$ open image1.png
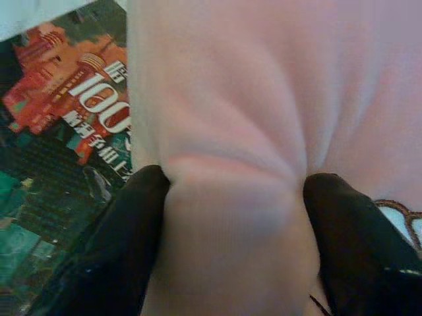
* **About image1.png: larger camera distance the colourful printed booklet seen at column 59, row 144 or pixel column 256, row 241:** colourful printed booklet seen at column 59, row 144
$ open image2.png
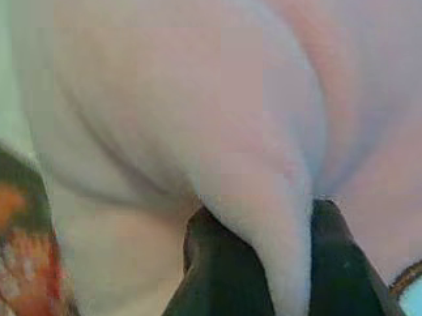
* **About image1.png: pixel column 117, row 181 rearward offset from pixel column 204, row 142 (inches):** 2.8
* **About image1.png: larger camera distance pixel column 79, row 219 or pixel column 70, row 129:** pixel column 70, row 129
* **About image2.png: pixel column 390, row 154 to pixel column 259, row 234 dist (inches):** 2.3
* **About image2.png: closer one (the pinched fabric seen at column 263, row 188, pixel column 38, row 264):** pinched fabric seen at column 263, row 188
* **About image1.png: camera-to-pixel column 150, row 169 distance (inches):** 3.1
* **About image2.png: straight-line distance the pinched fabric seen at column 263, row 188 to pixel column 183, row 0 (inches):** 1.8
